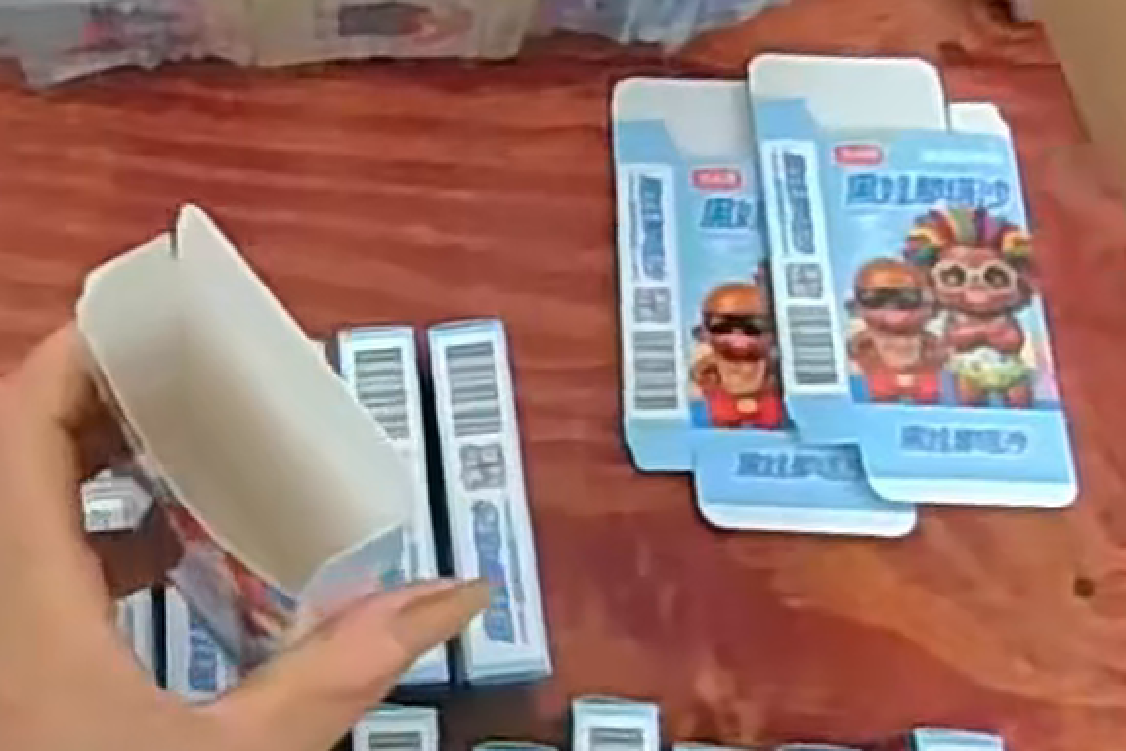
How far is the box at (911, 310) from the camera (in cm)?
48.1
